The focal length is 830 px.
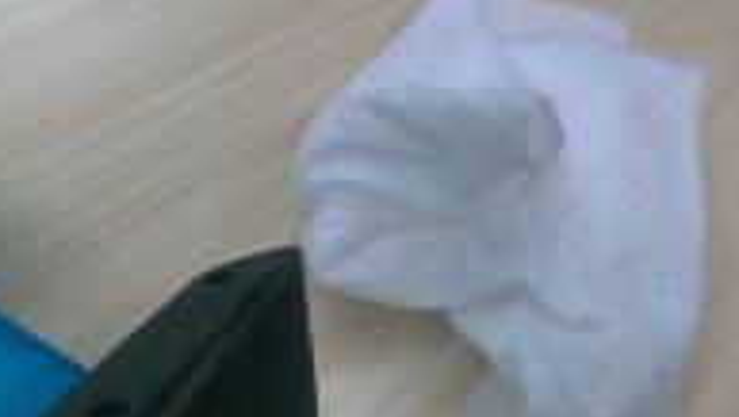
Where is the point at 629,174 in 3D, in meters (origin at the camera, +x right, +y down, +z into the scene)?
(0.054, -0.007, 0.166)

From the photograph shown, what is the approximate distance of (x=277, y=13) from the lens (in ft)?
0.74

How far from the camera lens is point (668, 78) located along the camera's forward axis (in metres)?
0.18

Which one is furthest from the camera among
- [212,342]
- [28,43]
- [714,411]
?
[28,43]

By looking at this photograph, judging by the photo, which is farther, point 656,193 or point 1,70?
point 1,70

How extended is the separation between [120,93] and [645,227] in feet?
0.41

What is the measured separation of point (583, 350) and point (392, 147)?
50 mm

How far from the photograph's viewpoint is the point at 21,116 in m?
0.20

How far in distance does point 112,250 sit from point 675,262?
112mm

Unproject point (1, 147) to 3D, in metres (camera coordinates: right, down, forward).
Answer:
(-0.075, -0.013, 0.196)

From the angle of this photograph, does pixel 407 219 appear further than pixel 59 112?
No

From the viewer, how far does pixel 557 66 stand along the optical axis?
0.639 feet

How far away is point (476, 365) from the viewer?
16.9cm

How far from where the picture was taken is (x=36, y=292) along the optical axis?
6.90 inches

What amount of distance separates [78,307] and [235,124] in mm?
55

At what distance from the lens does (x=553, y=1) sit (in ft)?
0.78

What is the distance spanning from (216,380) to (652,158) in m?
0.12

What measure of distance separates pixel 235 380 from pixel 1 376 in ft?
0.16

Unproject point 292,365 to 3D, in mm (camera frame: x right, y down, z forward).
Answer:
(-8, 17, 92)

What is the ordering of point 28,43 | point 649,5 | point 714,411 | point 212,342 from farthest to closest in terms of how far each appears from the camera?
point 649,5 → point 28,43 → point 714,411 → point 212,342

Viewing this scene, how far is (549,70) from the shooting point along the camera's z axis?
194 mm

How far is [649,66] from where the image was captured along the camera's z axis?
186 millimetres

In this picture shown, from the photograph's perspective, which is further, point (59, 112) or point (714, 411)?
point (59, 112)
